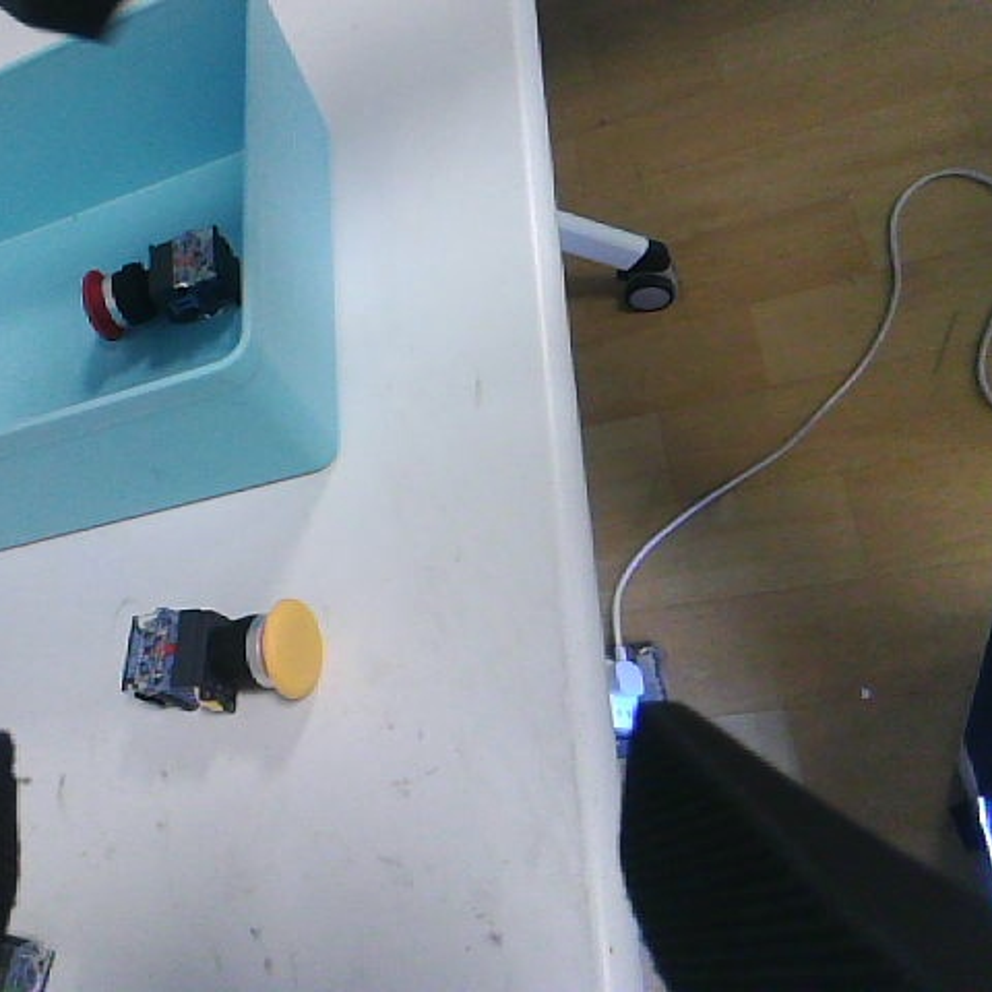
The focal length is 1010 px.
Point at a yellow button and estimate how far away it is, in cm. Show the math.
Location: (290, 639)
Opposite edges: (292, 600), (292, 697)
Span in the image = 697 - 600 = 97 px
Actual span ≈ 3.7 cm
Distance = focal length * actual span / span in the image = 1010 * 3.7 / 97 = 38.5 cm
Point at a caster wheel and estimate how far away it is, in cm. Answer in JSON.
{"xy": [647, 290], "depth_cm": 134.1}
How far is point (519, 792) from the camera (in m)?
0.36
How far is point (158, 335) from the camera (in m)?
0.54
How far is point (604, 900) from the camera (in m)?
0.33
